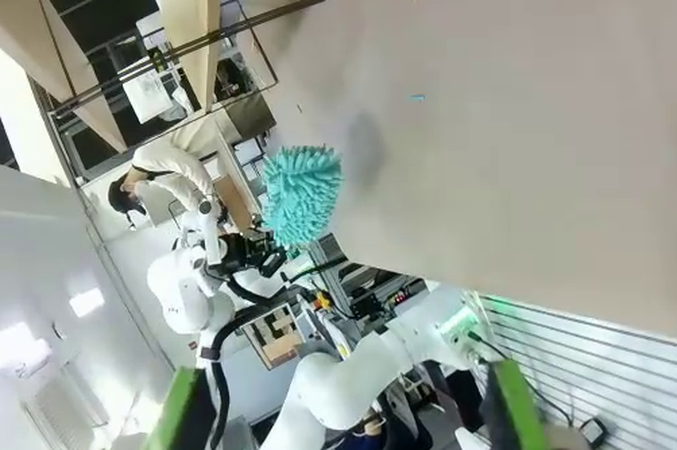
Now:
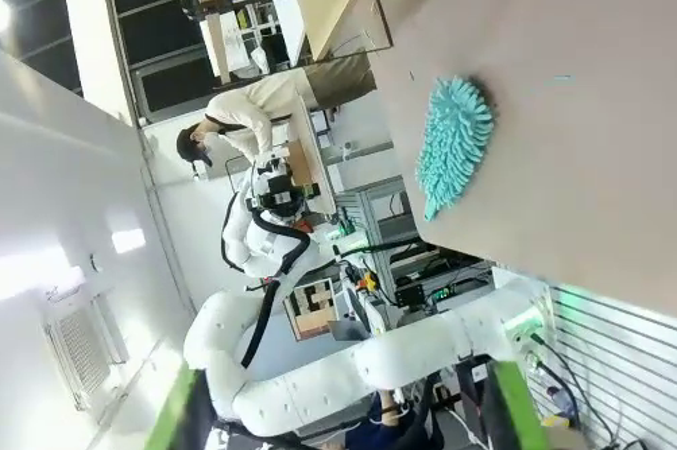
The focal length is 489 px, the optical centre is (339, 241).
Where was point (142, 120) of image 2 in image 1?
[79, 179]
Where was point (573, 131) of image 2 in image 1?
[440, 147]
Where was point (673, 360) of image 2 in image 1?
[607, 340]
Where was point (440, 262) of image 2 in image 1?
hidden
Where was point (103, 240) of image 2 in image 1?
[61, 307]
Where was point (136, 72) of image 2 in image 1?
[65, 132]
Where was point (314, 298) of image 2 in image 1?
[276, 325]
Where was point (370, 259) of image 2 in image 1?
[318, 279]
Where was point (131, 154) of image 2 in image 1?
[74, 215]
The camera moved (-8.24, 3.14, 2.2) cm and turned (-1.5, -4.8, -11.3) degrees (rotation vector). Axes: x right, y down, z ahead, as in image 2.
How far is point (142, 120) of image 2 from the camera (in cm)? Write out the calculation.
Same point in image 1: (79, 179)
Lens distortion: too large to triangulate
Depth by eye ≈ 552.3 cm
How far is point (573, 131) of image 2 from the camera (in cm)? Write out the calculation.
Same point in image 1: (440, 147)
Lens distortion: too large to triangulate
Depth by eye ≈ 47.8 cm
